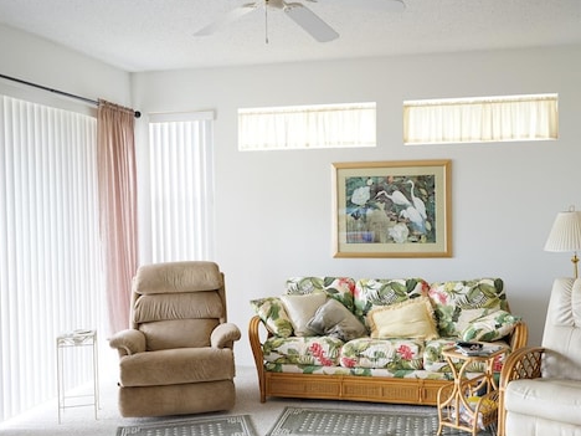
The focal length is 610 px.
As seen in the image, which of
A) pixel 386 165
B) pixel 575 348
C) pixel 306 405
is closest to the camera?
pixel 575 348

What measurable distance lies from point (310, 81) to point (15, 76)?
2438 millimetres

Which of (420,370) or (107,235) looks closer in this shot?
(420,370)

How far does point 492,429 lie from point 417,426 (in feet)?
1.58

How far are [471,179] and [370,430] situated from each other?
238cm

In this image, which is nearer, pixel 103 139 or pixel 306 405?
pixel 306 405

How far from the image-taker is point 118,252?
5.55 metres

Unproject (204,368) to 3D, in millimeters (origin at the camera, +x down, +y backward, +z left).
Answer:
(1045, -4285, 598)

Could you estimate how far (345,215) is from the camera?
552cm

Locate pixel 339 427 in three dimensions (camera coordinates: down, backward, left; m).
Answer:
(1.40, -4.08, -0.33)

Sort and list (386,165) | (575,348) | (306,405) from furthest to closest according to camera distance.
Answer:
(386,165), (306,405), (575,348)

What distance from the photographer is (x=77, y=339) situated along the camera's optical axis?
4.46m

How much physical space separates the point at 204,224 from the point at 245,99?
1.25 metres

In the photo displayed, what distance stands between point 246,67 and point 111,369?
121 inches

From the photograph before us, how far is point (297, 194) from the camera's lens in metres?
5.68

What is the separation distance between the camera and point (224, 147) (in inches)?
231

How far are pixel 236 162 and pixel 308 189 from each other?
0.76 m

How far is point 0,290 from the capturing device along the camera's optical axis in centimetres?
440

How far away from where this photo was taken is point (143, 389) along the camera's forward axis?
14.0ft

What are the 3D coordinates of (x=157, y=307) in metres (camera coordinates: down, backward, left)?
(0.71, -4.90, 1.05)

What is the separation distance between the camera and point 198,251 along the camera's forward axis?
236 inches

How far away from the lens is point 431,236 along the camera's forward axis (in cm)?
532
